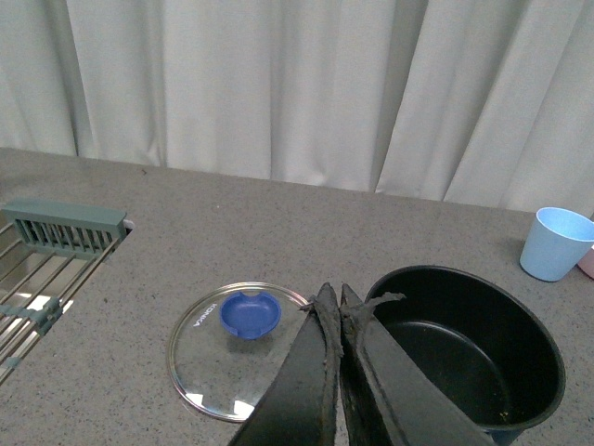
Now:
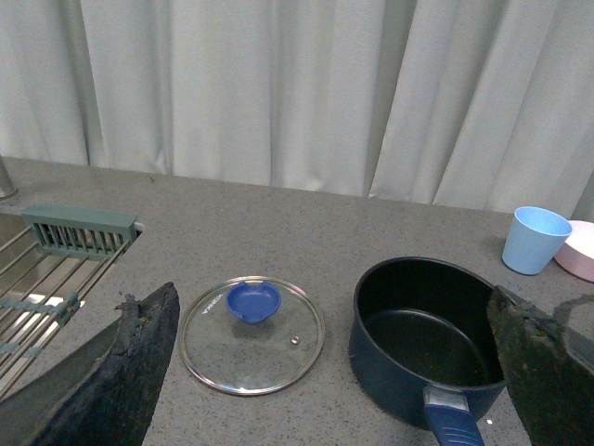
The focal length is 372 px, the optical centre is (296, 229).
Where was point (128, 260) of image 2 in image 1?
[115, 262]
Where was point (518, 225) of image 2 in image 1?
[540, 227]
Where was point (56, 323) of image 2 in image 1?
[35, 333]
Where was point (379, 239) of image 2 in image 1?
[386, 239]
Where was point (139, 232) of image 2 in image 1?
[129, 230]
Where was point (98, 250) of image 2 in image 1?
[86, 248]
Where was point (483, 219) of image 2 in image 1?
[497, 218]
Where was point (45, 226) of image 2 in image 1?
[27, 222]
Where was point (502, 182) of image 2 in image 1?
[519, 178]
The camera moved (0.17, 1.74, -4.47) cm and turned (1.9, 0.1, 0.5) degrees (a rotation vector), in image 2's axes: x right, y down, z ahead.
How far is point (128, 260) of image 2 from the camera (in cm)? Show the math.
Match in image 1: (115, 262)
Lens distortion: small
Without the rotation = (115, 262) rotated by (-1.9, -0.1, -0.5) degrees = (114, 276)
Disparity in y = 276 - 260 = 16 px
Pixels from centre = 276 - 229 = 47 px
Depth = (focal length * move down - pixels from centre * move ahead) / disparity = (372 * 1.74 - 47 * (-4.47)) / 16 = (647.28 - (-210.09)) / 16 = 857.37 / 16 = 53.6 cm
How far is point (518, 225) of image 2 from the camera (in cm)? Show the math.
Match in image 1: (540, 227)
Lens distortion: small
Without the rotation = (540, 227) rotated by (-1.9, -0.1, -0.5) degrees = (539, 237)
Disparity in x = 539 - 518 = 21 px
Pixels from centre = 539 - 296 = 243 px
Depth = (focal length * move right - pixels from centre * move ahead) / disparity = (372 * 0.17 - 243 * (-4.47)) / 21 = (63.24 - (-1086.21)) / 21 = 1149.45 / 21 = 54.7 cm
